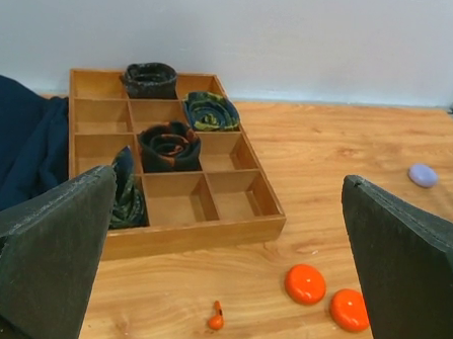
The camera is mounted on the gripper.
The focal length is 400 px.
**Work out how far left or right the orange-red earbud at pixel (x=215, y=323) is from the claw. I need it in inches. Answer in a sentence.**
I need to move sideways to line up with the orange-red earbud at pixel (x=215, y=323), and the move is 0.5 inches left.

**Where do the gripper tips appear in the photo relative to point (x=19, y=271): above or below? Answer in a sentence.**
The gripper tips appear above point (x=19, y=271) in the photo.

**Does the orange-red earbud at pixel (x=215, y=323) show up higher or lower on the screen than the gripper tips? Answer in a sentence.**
The orange-red earbud at pixel (x=215, y=323) is lower in the 2D image.

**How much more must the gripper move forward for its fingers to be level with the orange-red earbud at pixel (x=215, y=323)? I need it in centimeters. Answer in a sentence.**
The orange-red earbud at pixel (x=215, y=323) lies ahead of the gripper tips, along the gripper axis, by 3.0 centimeters.

